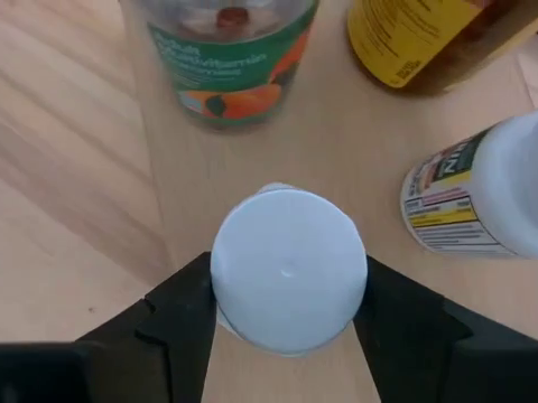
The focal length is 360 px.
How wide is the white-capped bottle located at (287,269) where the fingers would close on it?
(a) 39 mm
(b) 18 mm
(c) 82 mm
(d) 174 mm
(a)
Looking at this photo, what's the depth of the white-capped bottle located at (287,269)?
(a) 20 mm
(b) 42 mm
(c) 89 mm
(c)
